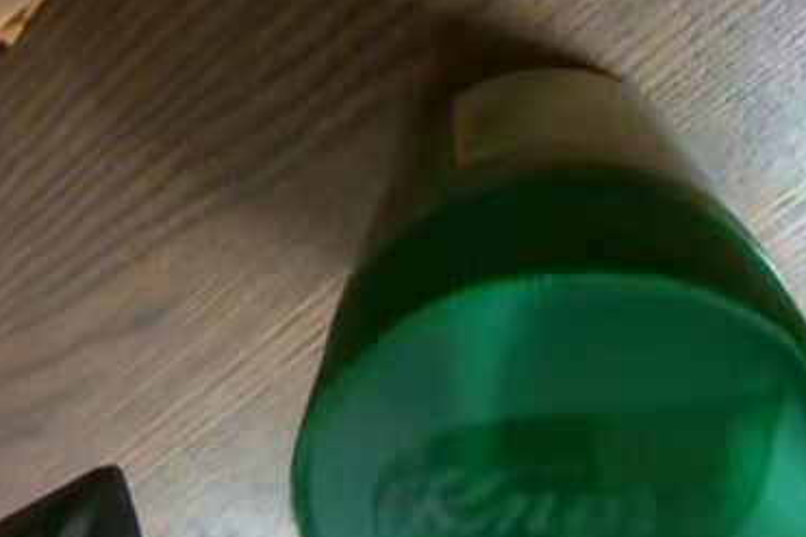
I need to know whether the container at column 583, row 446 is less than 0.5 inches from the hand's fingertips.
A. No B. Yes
A
